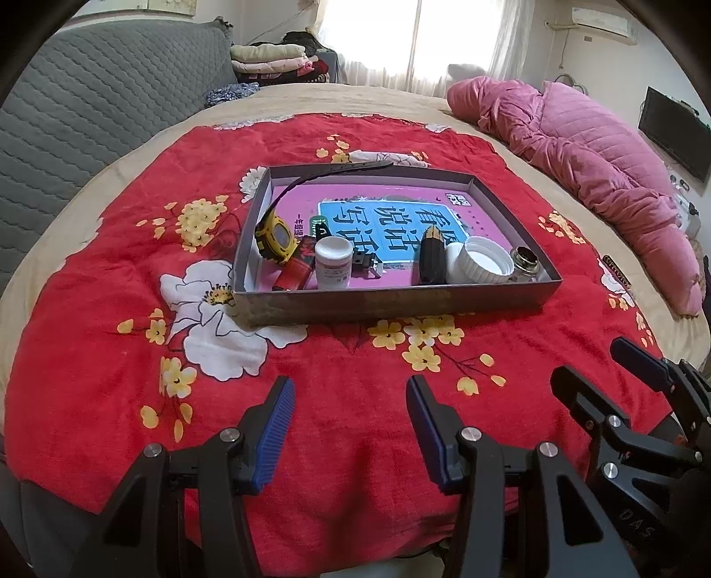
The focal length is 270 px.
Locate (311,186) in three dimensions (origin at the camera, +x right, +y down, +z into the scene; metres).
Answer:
(-0.055, -0.168, 0.336)

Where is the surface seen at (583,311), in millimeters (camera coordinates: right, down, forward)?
(272, 1, 237)

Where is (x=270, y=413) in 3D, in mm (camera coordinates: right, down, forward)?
(-30, 37, 90)

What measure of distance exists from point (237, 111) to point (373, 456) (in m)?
1.023

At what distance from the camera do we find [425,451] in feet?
0.280

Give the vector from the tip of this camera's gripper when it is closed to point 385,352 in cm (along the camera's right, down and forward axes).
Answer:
(2.5, -0.4, 7.2)

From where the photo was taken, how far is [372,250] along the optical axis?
260mm

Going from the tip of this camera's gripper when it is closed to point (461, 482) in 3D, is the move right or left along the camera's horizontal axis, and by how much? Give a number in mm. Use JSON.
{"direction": "right", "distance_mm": 31}

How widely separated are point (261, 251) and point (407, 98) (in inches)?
57.34

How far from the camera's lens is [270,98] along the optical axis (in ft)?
2.809

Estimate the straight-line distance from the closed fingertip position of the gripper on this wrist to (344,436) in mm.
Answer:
48

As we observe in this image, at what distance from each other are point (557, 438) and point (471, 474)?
0.557ft

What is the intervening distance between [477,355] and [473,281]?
61mm

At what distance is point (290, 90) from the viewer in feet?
3.393

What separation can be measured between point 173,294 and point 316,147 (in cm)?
36.0

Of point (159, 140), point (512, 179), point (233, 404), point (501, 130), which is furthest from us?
point (501, 130)

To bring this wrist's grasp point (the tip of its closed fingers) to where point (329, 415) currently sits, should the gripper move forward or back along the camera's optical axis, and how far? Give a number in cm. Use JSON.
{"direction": "forward", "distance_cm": 3.2}

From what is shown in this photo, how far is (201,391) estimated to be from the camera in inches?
5.98

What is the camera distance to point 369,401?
172mm

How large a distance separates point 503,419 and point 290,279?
0.195 m

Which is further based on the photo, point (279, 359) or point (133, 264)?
point (133, 264)

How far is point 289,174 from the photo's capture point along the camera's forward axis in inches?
12.78

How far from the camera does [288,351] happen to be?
7.52 inches

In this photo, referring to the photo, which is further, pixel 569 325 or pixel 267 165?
pixel 267 165

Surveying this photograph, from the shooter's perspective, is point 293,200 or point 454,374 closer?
point 454,374

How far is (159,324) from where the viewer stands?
18.6 cm

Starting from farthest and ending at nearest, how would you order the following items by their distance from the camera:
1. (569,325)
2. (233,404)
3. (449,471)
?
(569,325)
(233,404)
(449,471)
